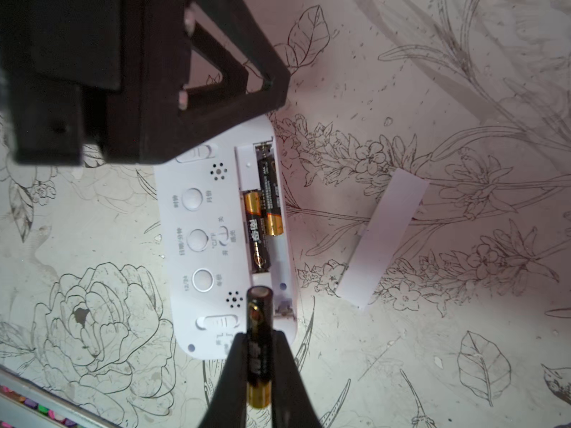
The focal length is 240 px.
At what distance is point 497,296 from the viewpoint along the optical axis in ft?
0.606

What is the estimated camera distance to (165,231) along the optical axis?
138mm

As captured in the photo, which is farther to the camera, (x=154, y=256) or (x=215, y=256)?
(x=154, y=256)

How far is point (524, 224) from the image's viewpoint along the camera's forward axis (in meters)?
0.183

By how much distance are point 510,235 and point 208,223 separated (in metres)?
0.202

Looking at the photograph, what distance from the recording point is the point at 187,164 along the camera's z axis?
0.446 ft

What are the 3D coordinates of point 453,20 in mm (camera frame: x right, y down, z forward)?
(114, -124, 178)

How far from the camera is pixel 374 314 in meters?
0.186

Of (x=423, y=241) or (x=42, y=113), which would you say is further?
(x=423, y=241)

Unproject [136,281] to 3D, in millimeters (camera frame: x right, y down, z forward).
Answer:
(-124, 52, 187)

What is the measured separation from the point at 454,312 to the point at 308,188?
13.1 centimetres

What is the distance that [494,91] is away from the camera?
179 millimetres

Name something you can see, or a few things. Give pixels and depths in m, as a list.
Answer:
- alarm (218, 207): 0.137 m
- white compartment cover (385, 237): 0.182 m

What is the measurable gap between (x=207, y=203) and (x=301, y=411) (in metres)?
0.104

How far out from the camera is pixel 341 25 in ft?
0.583

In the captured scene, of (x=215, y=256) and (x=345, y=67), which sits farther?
(x=345, y=67)

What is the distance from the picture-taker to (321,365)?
188 millimetres

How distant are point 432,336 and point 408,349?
0.019 metres
